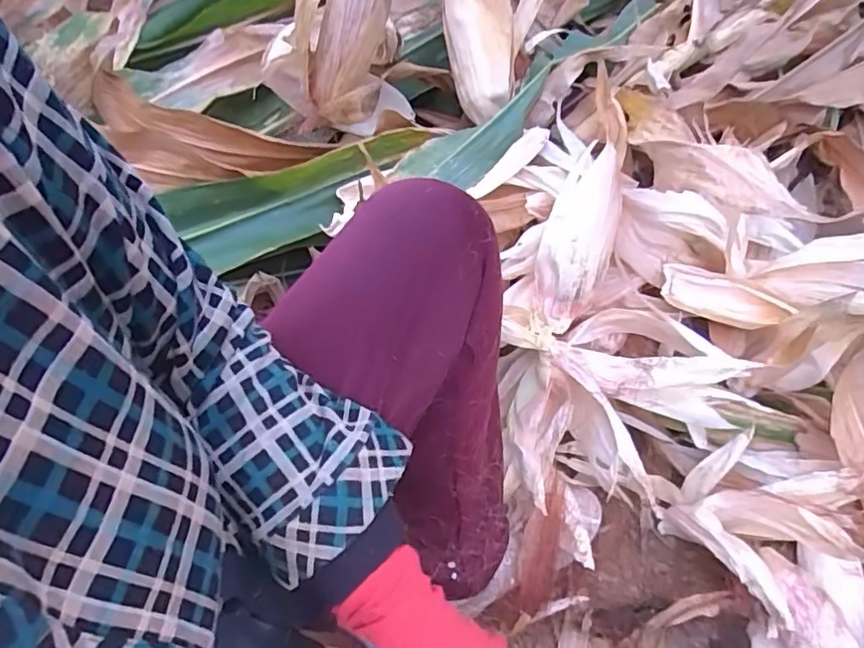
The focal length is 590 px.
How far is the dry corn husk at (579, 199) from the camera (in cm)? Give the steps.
Edge pixels: (609, 82), (548, 330)
Actual size ≈ 27.7 cm
Apparent size = sqrt((609 - 548)^2 + (330 - 82)^2) = 255 px
Depth = focal length * actual size / apparent size = 590 * 27.7 / 255 = 64.1 cm
